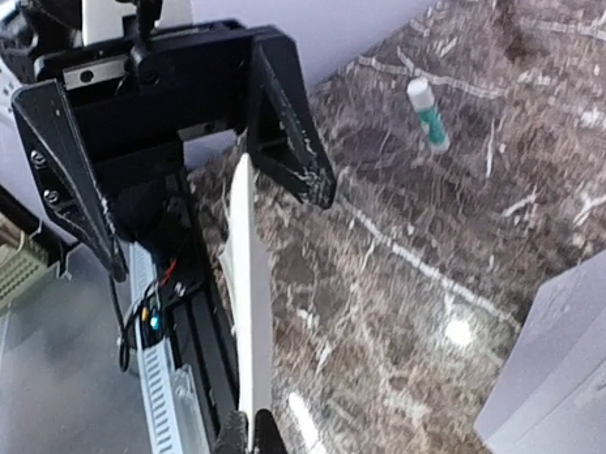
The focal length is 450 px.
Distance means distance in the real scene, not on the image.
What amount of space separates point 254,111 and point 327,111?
0.47m

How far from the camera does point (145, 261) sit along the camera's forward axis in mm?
623

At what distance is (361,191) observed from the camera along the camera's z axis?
51.9cm

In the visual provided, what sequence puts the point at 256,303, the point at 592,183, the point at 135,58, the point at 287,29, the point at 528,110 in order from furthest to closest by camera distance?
the point at 287,29 > the point at 528,110 > the point at 592,183 > the point at 135,58 > the point at 256,303

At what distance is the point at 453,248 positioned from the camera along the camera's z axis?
412mm

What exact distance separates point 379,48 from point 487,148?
320mm

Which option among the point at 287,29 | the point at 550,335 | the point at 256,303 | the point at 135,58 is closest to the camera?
the point at 256,303

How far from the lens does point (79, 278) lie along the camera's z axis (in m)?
0.69

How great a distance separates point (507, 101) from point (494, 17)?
209mm

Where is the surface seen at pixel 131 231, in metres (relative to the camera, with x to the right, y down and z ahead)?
(-0.209, 0.007, 0.520)

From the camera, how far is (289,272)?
493 mm

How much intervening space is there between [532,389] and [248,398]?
288 mm

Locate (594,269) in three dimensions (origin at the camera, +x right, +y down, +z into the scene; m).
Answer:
(0.249, 0.039, 0.326)

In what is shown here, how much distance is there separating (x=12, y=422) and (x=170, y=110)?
618 mm

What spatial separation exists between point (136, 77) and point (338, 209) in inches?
14.38

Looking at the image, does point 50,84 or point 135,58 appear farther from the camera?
point 135,58

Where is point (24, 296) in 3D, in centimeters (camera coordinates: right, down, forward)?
(-54.1, 14.6, 75.3)

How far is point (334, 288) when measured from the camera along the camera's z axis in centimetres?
45.0

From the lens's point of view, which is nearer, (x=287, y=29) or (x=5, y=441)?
(x=5, y=441)

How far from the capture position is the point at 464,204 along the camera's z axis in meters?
0.44

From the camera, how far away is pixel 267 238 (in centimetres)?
54.4

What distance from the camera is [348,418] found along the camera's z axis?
1.167 ft
